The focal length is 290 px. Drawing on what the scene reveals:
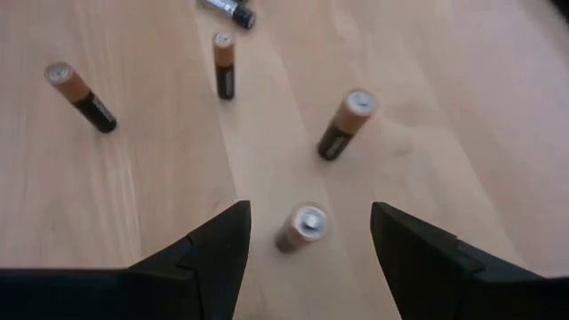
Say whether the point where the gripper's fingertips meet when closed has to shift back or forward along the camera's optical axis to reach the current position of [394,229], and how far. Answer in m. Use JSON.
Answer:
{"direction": "back", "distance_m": 0.018}

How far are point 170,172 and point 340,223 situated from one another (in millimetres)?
90

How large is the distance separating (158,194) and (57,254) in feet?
0.158

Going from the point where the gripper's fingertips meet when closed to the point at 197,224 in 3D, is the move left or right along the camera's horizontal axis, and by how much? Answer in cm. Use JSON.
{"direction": "left", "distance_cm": 5.2}

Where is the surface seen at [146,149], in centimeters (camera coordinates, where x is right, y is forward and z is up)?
(-7.2, 14.9, 0.6)

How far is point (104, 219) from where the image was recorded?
5.26 inches

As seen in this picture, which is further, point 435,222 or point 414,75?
point 414,75

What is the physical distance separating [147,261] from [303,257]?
88 mm

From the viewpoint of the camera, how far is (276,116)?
0.167 metres

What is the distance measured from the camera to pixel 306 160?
0.158 metres

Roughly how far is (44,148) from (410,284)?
17.2cm

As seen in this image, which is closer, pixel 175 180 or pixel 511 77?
pixel 175 180

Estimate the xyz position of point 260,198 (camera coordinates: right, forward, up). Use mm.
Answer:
(-12, 147, -19)

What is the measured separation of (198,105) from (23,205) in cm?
9.4

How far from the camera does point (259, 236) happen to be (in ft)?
0.459

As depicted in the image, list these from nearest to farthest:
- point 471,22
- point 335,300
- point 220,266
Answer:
point 220,266
point 335,300
point 471,22

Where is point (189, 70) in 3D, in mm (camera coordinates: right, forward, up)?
(-57, 171, 54)

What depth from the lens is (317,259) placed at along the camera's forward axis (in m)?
0.139

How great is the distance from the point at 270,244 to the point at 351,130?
6.6 centimetres

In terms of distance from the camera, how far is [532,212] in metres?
0.164

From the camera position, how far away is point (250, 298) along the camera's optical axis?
0.422 ft

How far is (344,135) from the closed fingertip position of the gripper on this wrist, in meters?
0.045

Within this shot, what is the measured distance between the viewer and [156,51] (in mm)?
174

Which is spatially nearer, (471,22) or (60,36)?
(60,36)

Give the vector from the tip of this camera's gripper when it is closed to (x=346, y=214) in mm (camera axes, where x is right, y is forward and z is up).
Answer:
(21, 40, -9)

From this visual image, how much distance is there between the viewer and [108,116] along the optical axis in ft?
0.469

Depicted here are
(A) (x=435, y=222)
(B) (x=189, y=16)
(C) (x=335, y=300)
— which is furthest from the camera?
(B) (x=189, y=16)
